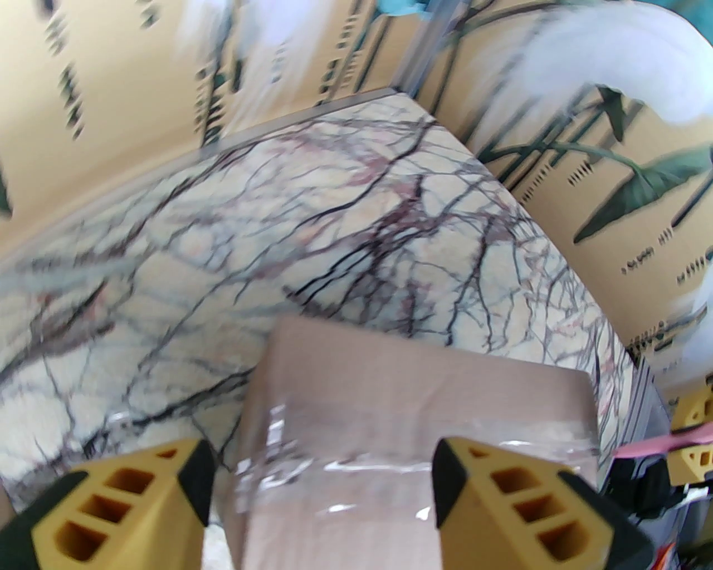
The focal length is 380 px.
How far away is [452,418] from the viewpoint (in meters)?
0.161

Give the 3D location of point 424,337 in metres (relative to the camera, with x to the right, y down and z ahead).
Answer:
(0.106, 0.068, 0.381)

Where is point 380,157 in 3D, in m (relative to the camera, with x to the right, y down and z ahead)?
(0.078, -0.161, 0.497)

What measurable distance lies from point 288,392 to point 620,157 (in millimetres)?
601

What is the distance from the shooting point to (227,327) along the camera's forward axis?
32.8 cm

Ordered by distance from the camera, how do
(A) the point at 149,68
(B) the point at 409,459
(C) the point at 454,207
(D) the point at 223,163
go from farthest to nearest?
(C) the point at 454,207, (D) the point at 223,163, (A) the point at 149,68, (B) the point at 409,459

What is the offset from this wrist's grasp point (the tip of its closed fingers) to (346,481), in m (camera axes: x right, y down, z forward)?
(0.014, 0.039, 0.043)

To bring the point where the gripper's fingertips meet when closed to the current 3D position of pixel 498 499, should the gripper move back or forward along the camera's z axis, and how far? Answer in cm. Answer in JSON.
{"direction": "back", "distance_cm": 3.6}

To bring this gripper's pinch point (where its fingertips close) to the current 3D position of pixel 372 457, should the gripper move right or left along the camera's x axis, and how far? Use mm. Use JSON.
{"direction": "right", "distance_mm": 26}

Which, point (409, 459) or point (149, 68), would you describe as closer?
point (409, 459)

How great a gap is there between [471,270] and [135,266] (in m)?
0.388

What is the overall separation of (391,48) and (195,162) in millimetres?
380

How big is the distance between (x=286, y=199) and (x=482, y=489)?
384 millimetres

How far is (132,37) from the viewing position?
0.238 m

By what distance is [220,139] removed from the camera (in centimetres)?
43.3

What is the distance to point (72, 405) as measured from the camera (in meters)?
0.249

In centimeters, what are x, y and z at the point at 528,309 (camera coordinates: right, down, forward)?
(27.9, 4.8, 44.8)

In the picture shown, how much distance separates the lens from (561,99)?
44.7cm

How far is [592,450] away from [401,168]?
1.399 feet

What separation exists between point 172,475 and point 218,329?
0.265 meters

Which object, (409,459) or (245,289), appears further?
(245,289)

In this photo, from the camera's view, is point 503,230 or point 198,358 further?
point 503,230

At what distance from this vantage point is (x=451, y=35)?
523mm

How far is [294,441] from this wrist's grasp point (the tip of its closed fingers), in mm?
53

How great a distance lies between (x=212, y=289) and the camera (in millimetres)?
341

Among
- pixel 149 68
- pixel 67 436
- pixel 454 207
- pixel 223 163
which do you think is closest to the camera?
pixel 67 436

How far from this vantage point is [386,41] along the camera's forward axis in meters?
0.502
